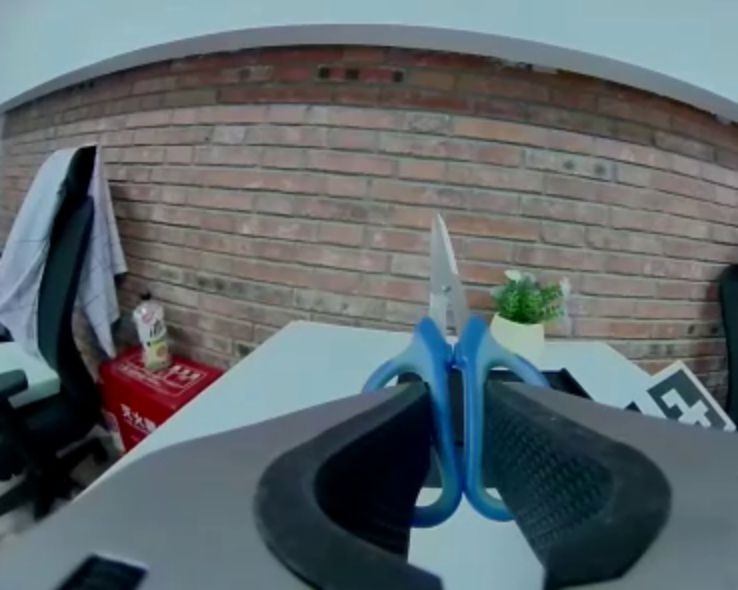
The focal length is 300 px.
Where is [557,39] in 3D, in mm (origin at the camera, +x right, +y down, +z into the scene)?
(363, -528, 400)

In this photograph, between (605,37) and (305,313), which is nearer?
(605,37)

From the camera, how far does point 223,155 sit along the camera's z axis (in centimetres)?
79.6

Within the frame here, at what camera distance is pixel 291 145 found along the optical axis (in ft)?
2.43

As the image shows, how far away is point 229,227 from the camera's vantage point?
839mm

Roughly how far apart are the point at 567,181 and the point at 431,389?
2.381 feet

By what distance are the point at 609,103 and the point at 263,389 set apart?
3.281 feet

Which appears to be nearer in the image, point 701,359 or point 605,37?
point 605,37

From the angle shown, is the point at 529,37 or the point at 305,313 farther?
the point at 305,313

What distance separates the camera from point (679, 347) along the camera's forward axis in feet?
2.00

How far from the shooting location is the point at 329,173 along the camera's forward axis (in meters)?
0.73

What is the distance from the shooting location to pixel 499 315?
2.132 ft

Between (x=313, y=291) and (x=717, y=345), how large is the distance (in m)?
1.26

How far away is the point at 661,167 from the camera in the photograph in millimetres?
508

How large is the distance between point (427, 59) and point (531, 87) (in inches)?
10.91

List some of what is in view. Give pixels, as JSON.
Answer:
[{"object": "scissors", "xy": [455, 371]}]

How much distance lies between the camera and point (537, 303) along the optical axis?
0.60m

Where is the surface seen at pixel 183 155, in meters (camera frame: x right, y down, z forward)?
(-0.584, -0.390, 0.832)
